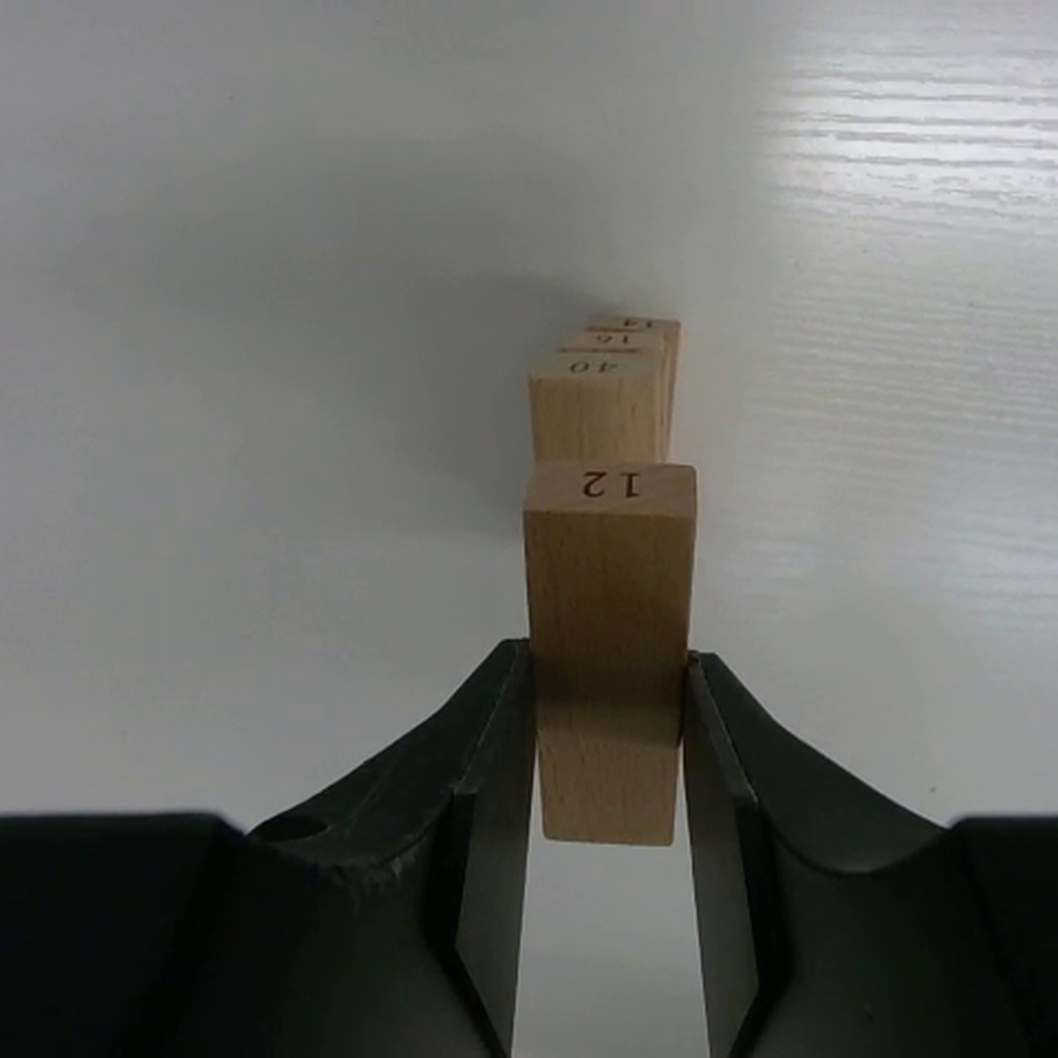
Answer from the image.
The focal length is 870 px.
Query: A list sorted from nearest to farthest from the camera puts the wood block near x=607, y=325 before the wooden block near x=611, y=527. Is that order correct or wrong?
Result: Wrong
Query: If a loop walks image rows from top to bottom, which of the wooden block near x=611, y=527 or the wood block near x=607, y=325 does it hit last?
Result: The wooden block
